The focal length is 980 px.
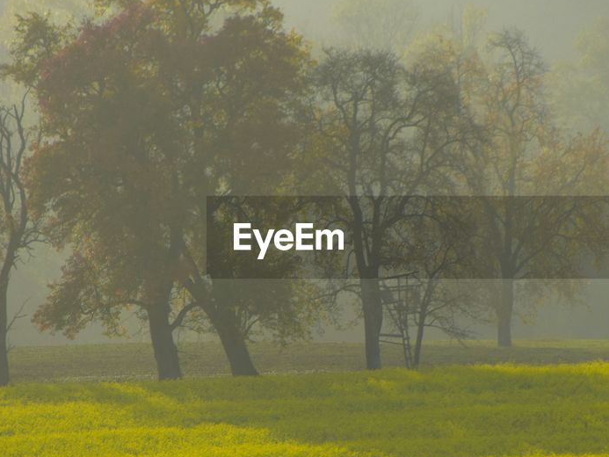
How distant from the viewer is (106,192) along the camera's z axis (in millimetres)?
41497

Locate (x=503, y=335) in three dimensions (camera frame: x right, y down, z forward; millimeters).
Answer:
(11979, 6417, 58140)

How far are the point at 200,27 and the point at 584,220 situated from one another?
70.5ft

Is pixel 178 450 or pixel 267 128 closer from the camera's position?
pixel 178 450

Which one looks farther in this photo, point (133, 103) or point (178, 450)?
point (133, 103)

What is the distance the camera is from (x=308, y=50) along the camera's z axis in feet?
149

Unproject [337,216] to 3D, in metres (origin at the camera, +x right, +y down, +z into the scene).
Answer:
(1.49, -0.53, 43.51)

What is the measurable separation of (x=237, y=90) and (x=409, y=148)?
27.1 ft

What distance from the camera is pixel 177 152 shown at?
42.6 meters

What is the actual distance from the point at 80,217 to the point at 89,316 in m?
4.56

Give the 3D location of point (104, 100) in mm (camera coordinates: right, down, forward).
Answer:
(-8434, -5402, 42174)

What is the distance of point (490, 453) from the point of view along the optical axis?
92.0ft

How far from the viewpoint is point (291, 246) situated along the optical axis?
4255 cm

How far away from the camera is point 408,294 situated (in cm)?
4587

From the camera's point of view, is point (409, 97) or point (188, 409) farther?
point (409, 97)

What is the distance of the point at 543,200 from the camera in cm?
5102

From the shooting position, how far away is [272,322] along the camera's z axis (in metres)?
42.6

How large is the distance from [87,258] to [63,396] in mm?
8129

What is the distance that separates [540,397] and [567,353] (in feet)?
62.3

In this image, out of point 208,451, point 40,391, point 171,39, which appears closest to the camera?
point 208,451

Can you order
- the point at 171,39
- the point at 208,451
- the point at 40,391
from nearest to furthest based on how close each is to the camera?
the point at 208,451 → the point at 40,391 → the point at 171,39

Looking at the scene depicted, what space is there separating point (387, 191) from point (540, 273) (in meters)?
11.1

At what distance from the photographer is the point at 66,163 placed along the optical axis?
41597 millimetres
